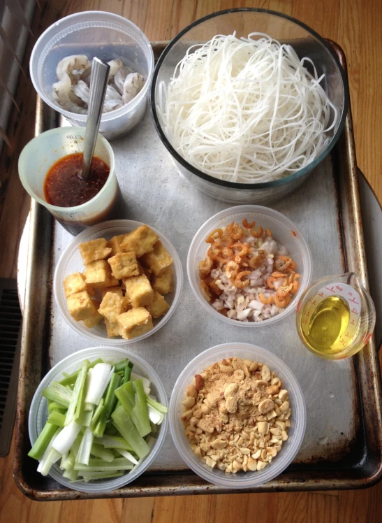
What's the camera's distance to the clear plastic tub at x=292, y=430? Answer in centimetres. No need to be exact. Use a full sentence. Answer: The distance from the camera to the clear plastic tub at x=292, y=430 is 60 centimetres.
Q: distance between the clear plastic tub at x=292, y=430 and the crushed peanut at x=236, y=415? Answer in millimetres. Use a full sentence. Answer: The clear plastic tub at x=292, y=430 and the crushed peanut at x=236, y=415 are 51 millimetres apart.
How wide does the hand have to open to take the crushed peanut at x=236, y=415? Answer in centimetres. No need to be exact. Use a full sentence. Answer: The physical width of the crushed peanut at x=236, y=415 comes out to 10 centimetres.
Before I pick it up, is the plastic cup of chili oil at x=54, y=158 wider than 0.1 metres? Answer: no
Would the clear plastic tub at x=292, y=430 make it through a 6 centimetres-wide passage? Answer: no
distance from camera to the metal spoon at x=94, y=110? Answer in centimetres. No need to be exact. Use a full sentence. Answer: Looking through the camera, the metal spoon at x=94, y=110 is about 57 centimetres away.
